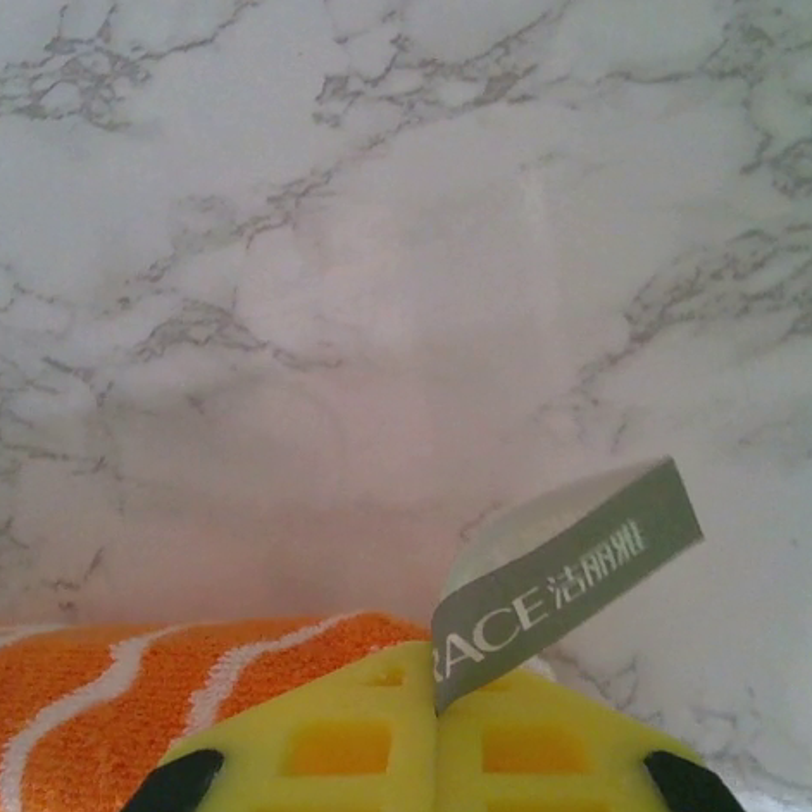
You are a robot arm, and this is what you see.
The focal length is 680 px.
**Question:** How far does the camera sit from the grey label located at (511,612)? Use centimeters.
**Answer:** 7 centimeters.

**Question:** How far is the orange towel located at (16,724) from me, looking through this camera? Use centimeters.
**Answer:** 12 centimeters.

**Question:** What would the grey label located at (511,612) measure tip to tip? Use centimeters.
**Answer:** 4 centimeters.

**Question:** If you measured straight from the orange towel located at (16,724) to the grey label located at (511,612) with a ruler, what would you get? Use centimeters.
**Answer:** 10 centimeters.

